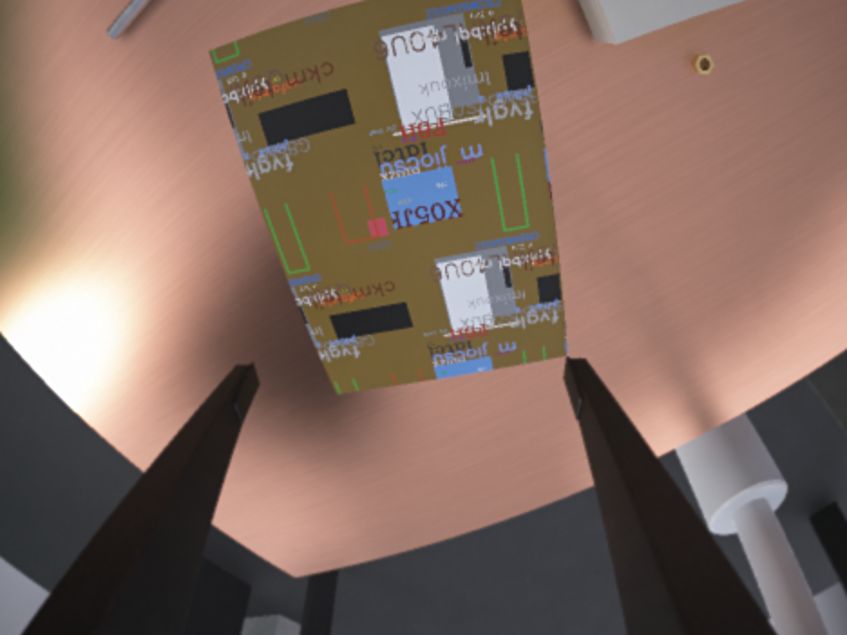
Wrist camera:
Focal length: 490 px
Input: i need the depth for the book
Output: around 210 millimetres
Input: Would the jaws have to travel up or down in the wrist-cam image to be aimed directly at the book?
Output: up
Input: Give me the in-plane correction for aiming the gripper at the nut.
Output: right 143 millimetres; up 70 millimetres
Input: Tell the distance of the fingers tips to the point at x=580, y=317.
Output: around 194 millimetres
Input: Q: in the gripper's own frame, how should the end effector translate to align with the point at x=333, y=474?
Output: left 77 millimetres; down 230 millimetres
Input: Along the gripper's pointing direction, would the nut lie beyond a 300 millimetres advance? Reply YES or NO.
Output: NO
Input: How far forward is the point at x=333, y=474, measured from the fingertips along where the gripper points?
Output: around 156 millimetres
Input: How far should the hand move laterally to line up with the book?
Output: left 7 millimetres
